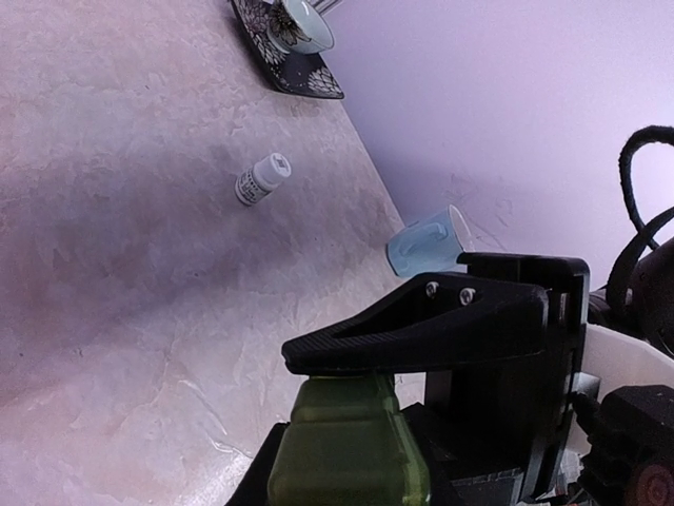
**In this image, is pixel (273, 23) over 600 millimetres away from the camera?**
nope

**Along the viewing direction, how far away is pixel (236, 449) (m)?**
0.231 metres

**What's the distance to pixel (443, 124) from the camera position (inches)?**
25.1 inches

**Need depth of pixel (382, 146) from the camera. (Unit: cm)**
69.9 centimetres

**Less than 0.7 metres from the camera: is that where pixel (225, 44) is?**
yep

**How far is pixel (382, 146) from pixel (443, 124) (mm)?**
127 millimetres

